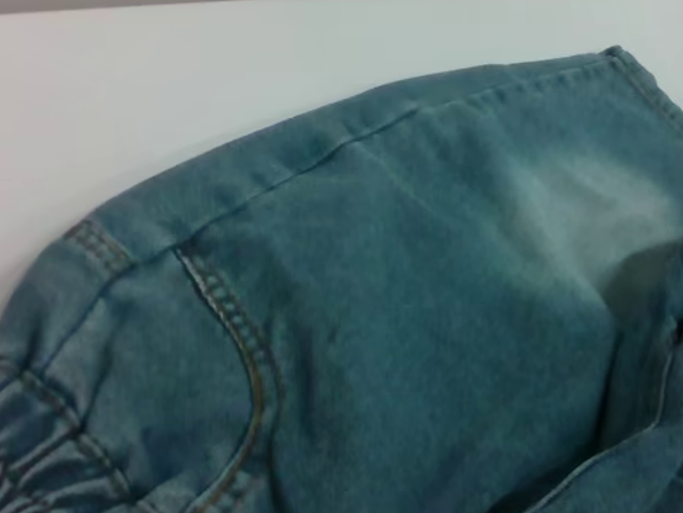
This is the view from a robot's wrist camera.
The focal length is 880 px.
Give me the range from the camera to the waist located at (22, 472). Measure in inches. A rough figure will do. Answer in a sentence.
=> The estimated depth of the waist located at (22, 472) from the camera is 9 inches.
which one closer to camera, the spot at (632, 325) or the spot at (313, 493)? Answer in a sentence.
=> When the spot at (632, 325) and the spot at (313, 493) are compared by distance to the camera, the closer is the spot at (313, 493).
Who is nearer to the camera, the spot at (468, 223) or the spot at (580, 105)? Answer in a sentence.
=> Between the spot at (468, 223) and the spot at (580, 105), the one more in the foreground is the spot at (468, 223).
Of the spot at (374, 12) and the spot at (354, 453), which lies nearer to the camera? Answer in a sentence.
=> Of the spot at (374, 12) and the spot at (354, 453), the lower depth value goes to the spot at (354, 453).
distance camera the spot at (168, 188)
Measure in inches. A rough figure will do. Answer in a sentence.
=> The camera is separated from the spot at (168, 188) by 13 inches.
